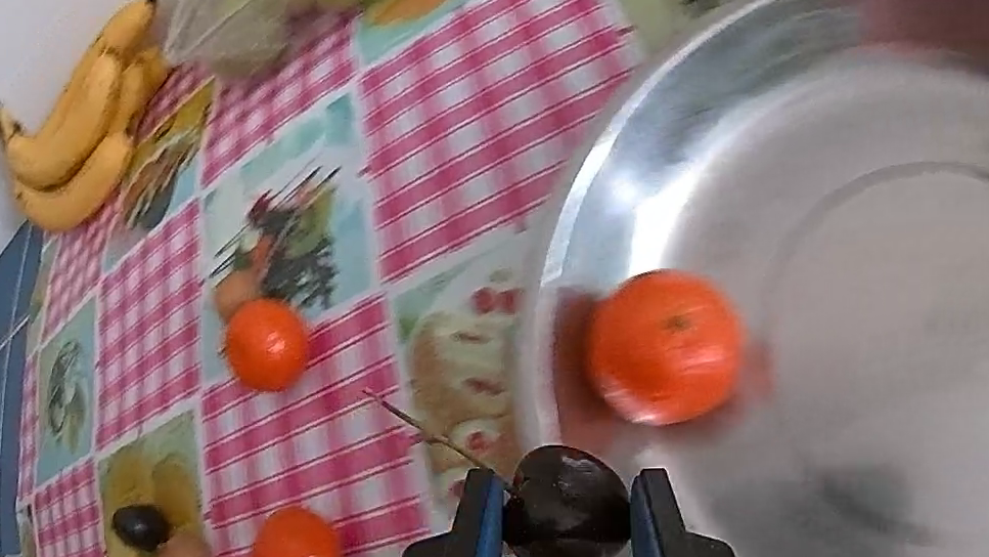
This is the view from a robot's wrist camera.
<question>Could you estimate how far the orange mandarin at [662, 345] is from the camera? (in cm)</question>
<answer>15.2</answer>
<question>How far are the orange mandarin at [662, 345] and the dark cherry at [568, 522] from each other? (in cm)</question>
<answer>5.4</answer>
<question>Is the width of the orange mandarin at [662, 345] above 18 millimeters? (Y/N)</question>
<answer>Y</answer>
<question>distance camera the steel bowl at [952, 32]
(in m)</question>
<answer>0.159</answer>
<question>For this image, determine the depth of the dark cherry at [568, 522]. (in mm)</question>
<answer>116</answer>
